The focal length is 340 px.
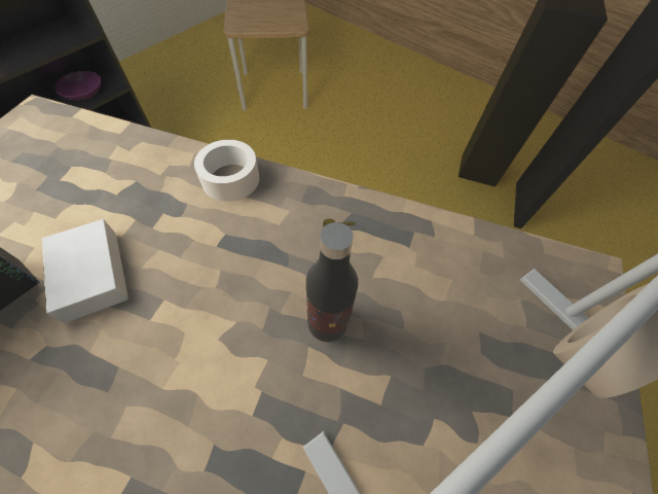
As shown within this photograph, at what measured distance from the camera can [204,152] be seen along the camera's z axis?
0.61 meters

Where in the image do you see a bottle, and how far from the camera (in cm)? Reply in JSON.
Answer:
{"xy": [331, 284], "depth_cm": 35.5}

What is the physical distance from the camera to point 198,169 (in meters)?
0.59

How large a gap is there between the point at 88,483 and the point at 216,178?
0.44 metres

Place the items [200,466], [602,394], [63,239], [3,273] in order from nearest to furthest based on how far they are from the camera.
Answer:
1. [602,394]
2. [200,466]
3. [3,273]
4. [63,239]

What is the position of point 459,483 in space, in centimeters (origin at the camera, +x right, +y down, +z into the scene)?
(7.7, 14.0, 20.5)

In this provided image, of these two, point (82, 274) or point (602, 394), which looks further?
point (82, 274)

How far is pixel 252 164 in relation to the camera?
1.978 feet

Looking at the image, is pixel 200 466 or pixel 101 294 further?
pixel 101 294

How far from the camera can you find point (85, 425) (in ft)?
1.40

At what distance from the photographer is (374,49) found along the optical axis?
254.8 centimetres

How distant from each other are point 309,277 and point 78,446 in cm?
35.2

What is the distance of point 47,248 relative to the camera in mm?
509

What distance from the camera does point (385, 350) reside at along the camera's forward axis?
1.606 feet

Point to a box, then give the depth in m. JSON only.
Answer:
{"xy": [82, 271], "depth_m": 0.492}

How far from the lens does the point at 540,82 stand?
4.534 ft

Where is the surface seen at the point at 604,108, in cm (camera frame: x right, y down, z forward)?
(97.8, -49.2, 122.2)

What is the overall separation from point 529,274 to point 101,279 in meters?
0.65

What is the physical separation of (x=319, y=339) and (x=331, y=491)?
0.583ft
